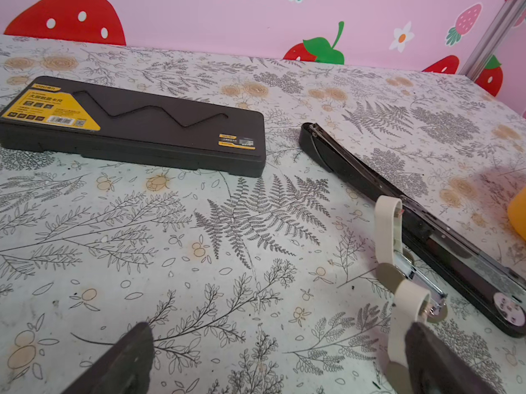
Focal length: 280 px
How big is the gap between the gripper tips and the black long stapler at (487, 283)? Roughly is fine. Reply in plain English.
=> Straight-line range from the fingertips to the black long stapler at (487, 283): 270 millimeters.
Which direction and how far sideways to align the fingertips with the yellow label at (51, 108)? Roughly is fine. Answer in a sentence.
=> To be in line with the yellow label at (51, 108), the fingertips should slide 220 millimeters left.
In the gripper's own frame, where vertically is the yellow label at (51, 108) compared with the gripper's line of pointing? Roughly is fine. Answer in a sentence.
=> In the end effector frame, the vertical misalignment between the approach axis and the yellow label at (51, 108) is 20 millimeters up.
Determine whether the black case at (157, 129) is within 570 millimeters of the end-effector fingertips. True or false?
=> True
What is the depth gap between the gripper fingertips and the yellow label at (51, 108), along the approach direction only? Roughly is fine. Answer in a sentence.
=> For the fingertips to be even with the yellow label at (51, 108), the arm must advance 213 millimeters.
